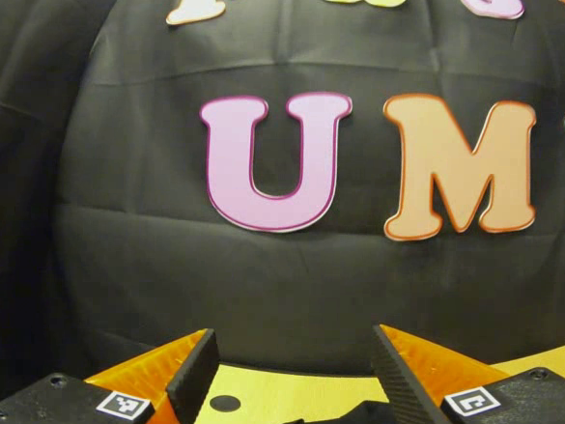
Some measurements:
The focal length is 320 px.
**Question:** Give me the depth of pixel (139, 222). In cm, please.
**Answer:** roughly 61.1 centimeters

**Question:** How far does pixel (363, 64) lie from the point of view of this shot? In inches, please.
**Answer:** roughly 20.3 inches

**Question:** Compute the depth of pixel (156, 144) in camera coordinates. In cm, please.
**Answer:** roughly 61.6 centimeters

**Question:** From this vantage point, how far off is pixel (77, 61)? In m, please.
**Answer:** roughly 0.606 meters

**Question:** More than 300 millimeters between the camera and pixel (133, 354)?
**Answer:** yep

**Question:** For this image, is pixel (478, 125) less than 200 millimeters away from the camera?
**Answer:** nope

